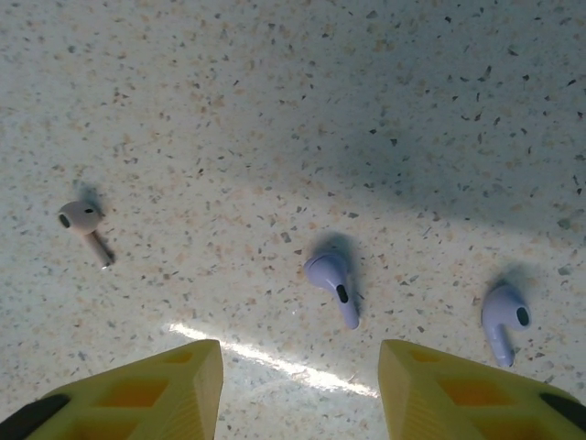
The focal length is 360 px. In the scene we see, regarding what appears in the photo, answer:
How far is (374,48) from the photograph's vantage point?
0.13 m

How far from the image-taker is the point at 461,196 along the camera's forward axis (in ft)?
0.43

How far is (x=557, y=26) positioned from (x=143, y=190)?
16.5 centimetres

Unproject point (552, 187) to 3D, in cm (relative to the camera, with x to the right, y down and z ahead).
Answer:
(9.0, -1.3, 12.4)

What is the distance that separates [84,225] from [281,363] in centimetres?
10.4

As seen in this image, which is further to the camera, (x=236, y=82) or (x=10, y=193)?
(x=10, y=193)

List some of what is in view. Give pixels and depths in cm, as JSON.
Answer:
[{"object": "pink bud", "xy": [84, 220], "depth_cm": 15.3}, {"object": "table", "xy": [275, 92], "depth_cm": 13.8}]

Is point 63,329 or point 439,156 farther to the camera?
point 63,329

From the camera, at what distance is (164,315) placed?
164mm

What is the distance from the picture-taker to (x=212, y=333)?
0.16 metres

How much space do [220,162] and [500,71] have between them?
107 mm

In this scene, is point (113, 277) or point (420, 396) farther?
point (113, 277)

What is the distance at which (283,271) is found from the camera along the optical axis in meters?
0.15

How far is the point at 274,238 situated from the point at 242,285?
2.6 cm

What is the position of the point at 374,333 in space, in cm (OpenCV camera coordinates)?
(3.3, 4.4, 14.5)

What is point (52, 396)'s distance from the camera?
6.4 cm

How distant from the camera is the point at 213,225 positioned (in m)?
0.15

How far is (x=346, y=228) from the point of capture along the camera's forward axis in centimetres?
14.1
